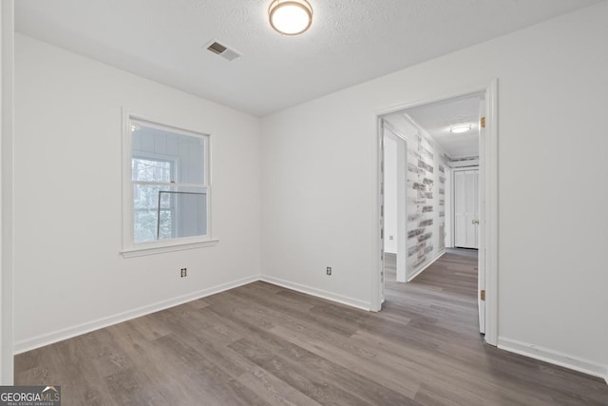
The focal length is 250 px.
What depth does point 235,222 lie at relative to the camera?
3.81m

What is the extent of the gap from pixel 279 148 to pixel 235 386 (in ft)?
9.88

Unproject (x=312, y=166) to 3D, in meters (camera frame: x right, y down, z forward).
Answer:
(0.11, -0.50, 3.48)

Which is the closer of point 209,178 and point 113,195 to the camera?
point 113,195

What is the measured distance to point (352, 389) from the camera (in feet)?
5.45

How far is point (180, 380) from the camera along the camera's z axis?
1.75 m

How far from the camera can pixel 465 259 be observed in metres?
5.70

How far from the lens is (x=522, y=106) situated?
2047 millimetres

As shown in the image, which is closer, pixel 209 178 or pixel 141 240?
pixel 141 240

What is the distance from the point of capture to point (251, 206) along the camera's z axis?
405 cm

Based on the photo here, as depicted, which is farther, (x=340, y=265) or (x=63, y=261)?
(x=340, y=265)

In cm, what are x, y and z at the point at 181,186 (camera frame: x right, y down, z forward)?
(-158, -21, 326)

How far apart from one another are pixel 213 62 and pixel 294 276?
2838 mm

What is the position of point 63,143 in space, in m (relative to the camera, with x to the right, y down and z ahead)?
(-2.21, -0.55, 2.32)

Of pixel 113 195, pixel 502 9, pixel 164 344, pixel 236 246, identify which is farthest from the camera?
pixel 236 246

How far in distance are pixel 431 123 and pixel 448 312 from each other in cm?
314

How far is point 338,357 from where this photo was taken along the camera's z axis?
201 centimetres

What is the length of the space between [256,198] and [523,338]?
11.5 feet

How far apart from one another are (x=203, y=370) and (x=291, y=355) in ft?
2.17

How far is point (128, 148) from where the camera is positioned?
2738mm

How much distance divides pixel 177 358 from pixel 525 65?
365cm

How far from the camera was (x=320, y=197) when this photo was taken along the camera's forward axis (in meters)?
3.38

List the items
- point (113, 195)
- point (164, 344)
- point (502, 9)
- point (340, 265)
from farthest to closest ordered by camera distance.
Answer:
point (340, 265)
point (113, 195)
point (164, 344)
point (502, 9)
